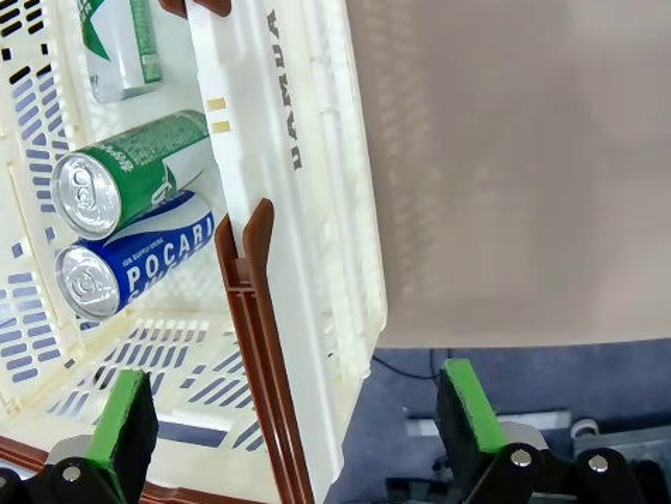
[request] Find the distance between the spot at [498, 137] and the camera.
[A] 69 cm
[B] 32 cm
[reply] [B]
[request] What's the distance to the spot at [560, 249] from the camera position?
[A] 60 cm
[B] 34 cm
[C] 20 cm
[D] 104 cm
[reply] [B]
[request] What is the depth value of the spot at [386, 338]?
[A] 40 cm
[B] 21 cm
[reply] [A]
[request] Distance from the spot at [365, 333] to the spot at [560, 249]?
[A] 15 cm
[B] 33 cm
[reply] [A]
